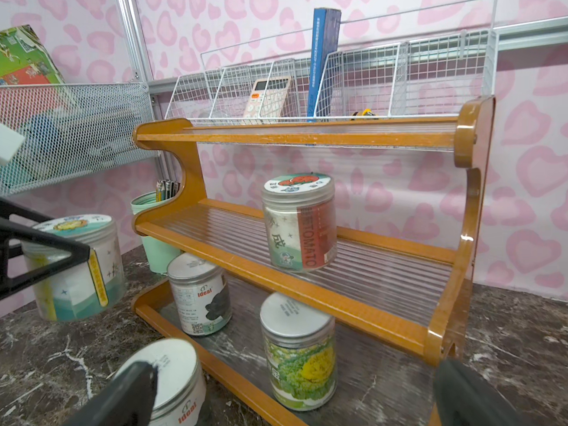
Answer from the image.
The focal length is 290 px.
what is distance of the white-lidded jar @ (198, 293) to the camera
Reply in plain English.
Close to 43.3 cm.

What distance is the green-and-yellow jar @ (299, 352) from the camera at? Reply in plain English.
About 30.2 cm from the camera.

